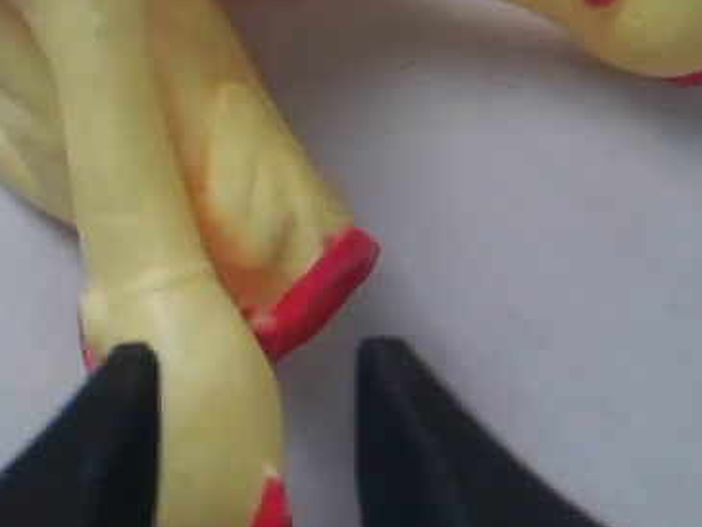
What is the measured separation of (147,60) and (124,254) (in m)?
0.045

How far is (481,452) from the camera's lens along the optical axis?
0.093 m

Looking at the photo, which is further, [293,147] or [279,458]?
[293,147]

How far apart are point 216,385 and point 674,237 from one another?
0.187 m

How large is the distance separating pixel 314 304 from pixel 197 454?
59mm

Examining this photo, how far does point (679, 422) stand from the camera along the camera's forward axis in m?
0.309

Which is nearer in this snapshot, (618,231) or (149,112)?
(149,112)

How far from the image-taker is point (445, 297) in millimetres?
310

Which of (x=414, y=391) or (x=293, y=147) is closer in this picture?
(x=414, y=391)

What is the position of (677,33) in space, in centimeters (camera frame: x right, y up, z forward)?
(10.0, 7.1, 29.7)

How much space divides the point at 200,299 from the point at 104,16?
0.065 meters

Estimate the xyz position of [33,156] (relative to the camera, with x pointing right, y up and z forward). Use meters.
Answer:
(-0.086, 0.029, 0.251)

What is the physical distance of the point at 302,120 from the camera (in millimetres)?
319

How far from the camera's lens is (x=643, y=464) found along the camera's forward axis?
1.001 ft

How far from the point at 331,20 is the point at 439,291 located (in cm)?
10.2

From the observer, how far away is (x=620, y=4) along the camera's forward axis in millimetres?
295

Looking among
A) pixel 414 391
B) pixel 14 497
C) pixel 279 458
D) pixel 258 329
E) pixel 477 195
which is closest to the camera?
pixel 14 497

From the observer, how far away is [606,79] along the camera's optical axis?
33.3 centimetres

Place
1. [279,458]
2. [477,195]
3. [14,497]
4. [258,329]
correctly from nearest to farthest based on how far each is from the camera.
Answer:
1. [14,497]
2. [279,458]
3. [258,329]
4. [477,195]

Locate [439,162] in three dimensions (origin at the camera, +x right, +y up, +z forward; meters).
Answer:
(0.030, 0.034, 0.320)

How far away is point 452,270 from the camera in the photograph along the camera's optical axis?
312mm

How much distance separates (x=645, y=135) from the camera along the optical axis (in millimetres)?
329

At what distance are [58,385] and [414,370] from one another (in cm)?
21.0
